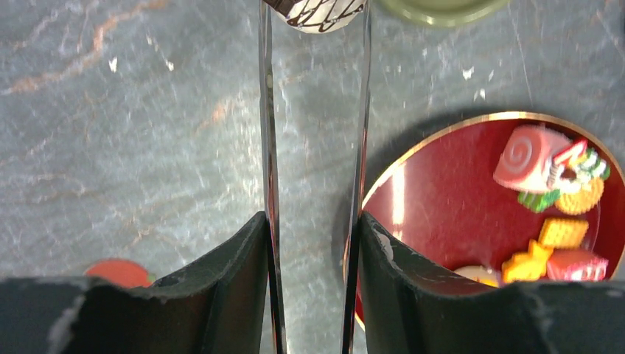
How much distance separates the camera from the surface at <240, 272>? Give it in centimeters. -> Looks like 8.1 cm.
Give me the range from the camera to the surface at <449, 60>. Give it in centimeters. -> 28.7 cm from the camera.
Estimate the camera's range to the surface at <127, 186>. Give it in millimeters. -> Depth: 309 mm.
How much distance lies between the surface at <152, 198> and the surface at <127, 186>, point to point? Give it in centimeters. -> Around 2.5 cm.
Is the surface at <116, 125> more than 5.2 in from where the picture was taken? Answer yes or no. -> Yes.
